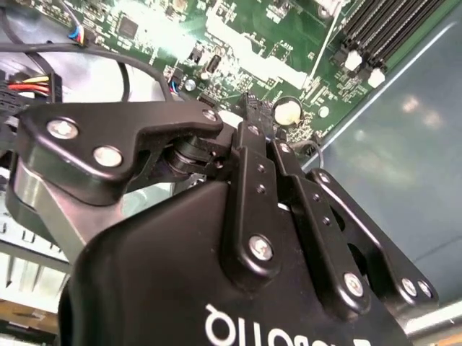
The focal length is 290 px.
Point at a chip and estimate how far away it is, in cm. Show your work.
Location: (127, 27)
Opposite edges: (123, 36), (131, 20)
Size in pixels = sqrt((131 - 123)^2 + (36 - 20)^2) = 18 px
Physical size: about 1.2 cm
Distance from the camera = focal length * physical size / size in pixels = 290 * 1.2 / 18 = 19.3 cm
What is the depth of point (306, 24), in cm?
17.7
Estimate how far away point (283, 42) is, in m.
0.18
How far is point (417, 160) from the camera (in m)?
0.24
